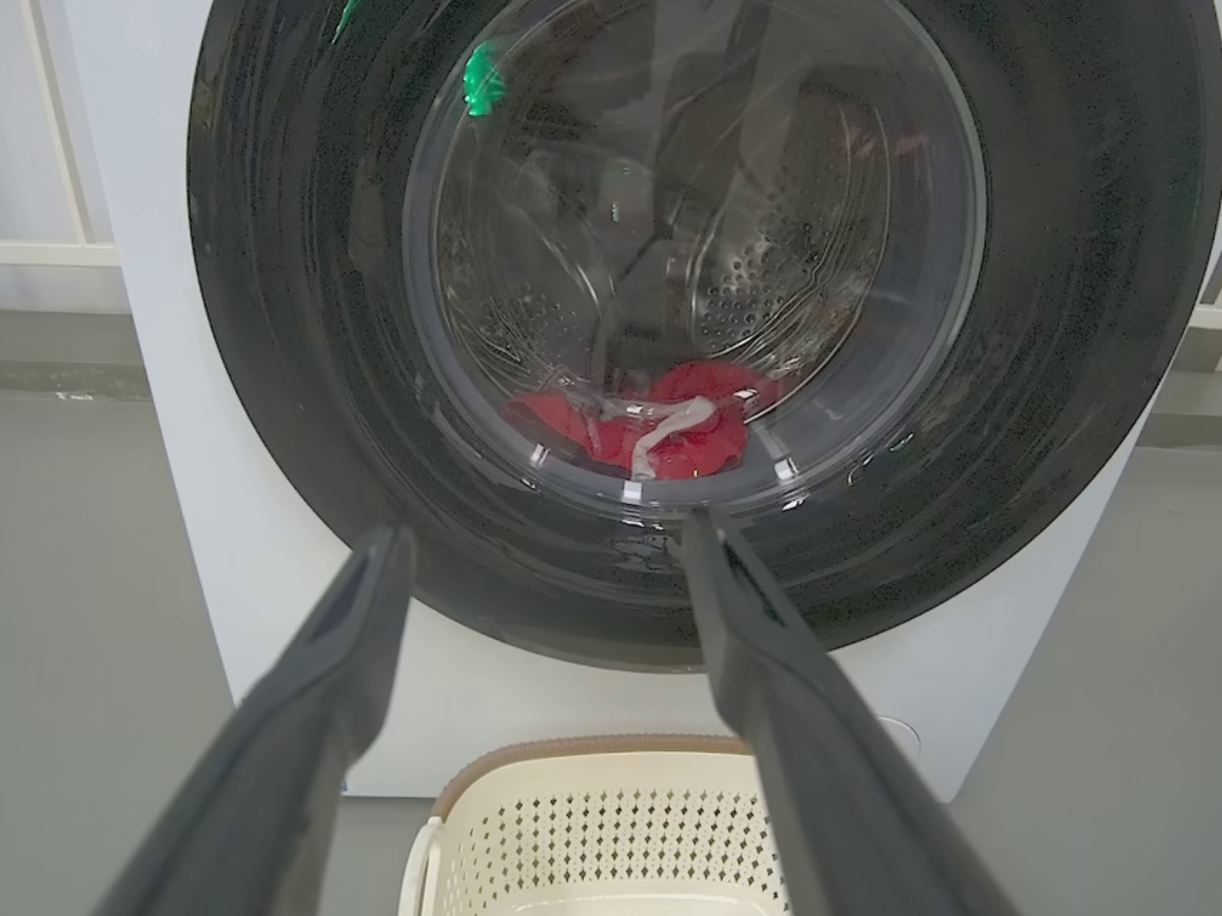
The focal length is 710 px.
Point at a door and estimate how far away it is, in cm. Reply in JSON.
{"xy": [1083, 269], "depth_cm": 31.9}
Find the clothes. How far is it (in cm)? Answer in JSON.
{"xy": [657, 434], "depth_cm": 44.7}
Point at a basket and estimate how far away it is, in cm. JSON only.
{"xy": [583, 756], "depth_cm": 47.2}
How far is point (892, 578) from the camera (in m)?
0.39
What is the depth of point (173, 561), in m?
0.78
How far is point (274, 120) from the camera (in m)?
0.29
